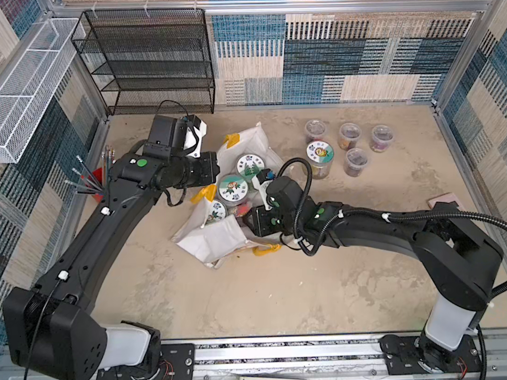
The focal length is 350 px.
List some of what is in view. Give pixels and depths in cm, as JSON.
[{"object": "clear seed jar dark contents", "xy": [382, 135], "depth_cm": 107.6}, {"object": "clear plastic seed jar", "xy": [316, 128], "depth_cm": 110.1}, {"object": "clear seed jar red contents", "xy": [350, 131], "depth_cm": 108.6}, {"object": "red metal pencil bucket", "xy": [98, 174], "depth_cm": 93.5}, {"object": "bundle of coloured pencils", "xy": [108, 154], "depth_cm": 91.0}]
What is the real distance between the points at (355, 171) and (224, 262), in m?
0.45
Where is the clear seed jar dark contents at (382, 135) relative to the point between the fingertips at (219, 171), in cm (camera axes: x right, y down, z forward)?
46.7, -8.6, 27.5
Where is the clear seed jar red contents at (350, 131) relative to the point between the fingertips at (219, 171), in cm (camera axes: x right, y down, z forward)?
37.1, -9.9, 28.5
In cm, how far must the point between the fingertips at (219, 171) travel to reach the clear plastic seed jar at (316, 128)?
41.9
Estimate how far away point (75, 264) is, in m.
0.43
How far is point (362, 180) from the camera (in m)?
1.05
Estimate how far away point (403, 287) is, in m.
0.85
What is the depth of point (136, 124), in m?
1.19
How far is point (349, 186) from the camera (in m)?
1.03
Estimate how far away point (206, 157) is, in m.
0.70
